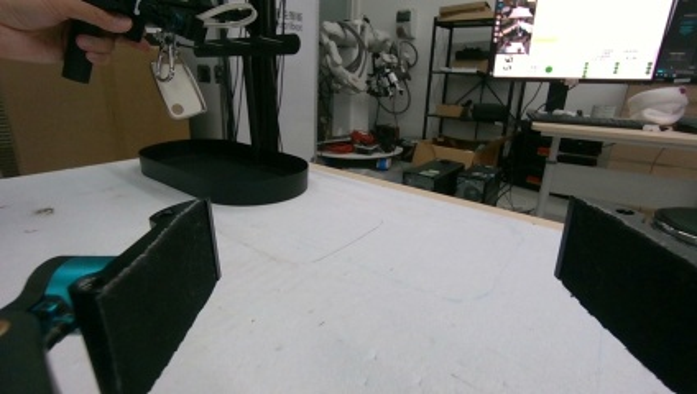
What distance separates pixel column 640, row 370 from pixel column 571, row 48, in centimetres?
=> 159.5 centimetres
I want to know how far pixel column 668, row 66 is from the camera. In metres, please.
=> 1.335 metres
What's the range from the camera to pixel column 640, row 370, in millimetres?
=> 201 millimetres
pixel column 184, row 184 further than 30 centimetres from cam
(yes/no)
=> yes
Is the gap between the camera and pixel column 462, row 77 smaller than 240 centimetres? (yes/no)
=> no
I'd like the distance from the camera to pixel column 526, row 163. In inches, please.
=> 104.2 inches
